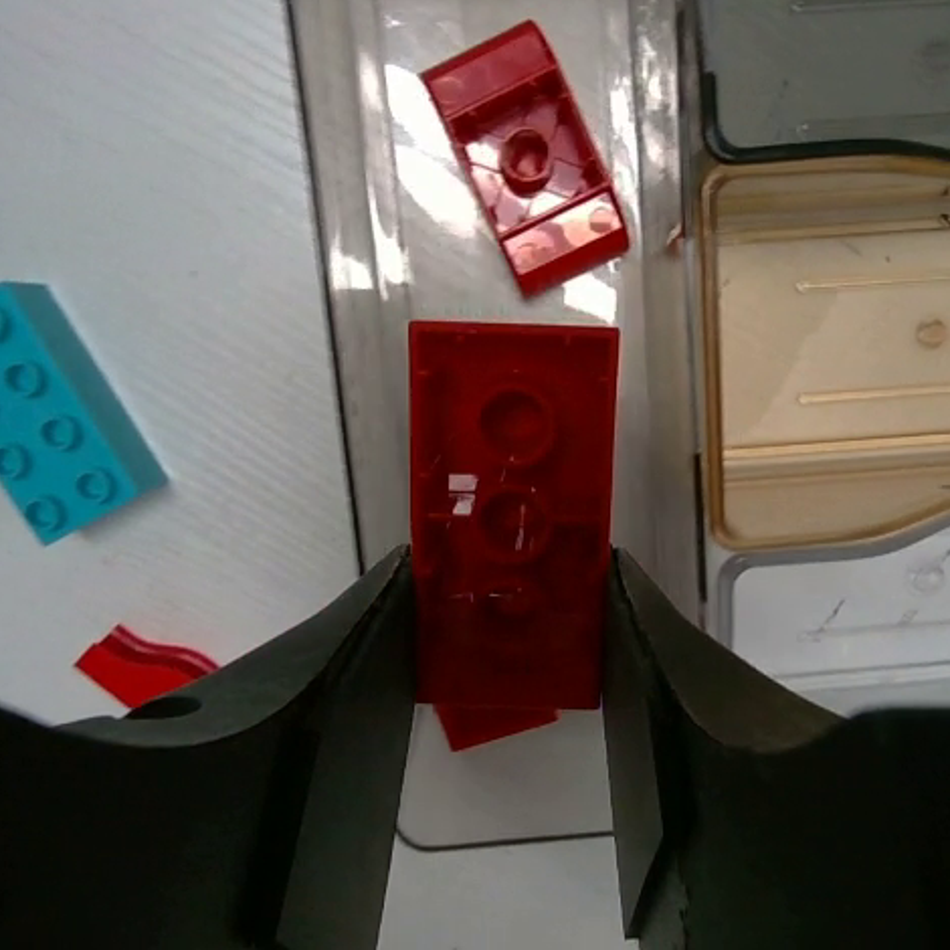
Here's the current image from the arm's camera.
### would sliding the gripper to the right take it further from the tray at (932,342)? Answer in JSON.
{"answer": false}

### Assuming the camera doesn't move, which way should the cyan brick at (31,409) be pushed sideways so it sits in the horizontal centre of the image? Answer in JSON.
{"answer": "right"}

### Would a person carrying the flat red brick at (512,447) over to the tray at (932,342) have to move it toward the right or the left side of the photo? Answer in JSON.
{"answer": "right"}

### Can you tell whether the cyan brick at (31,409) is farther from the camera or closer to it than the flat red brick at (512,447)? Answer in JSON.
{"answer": "farther"}

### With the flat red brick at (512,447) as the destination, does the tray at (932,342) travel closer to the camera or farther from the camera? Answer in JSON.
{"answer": "closer"}

